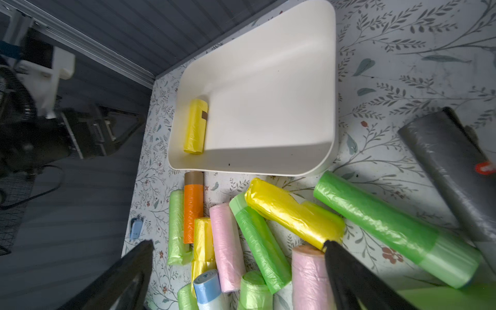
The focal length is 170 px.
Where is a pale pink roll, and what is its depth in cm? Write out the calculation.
Pixel: (231, 269)
Endpoints: (214, 249), (240, 245)
Size in pixels = sqrt((240 - 214)^2 + (249 - 245)^2) = 26 px
True size ≈ 4.8 cm
Depth = focal length * true size / size in pixels = 170 * 4.8 / 26 = 31.4 cm
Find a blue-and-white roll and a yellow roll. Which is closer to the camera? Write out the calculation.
Blue-and-white roll: pixel (210, 298), depth ≈ 28.4 cm
Yellow roll: pixel (312, 222), depth ≈ 23.3 cm
Comparison: 23.3 < 28.4
Closer: yellow roll
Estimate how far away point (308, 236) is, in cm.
23.6
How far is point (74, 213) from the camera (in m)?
0.575
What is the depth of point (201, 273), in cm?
32.7
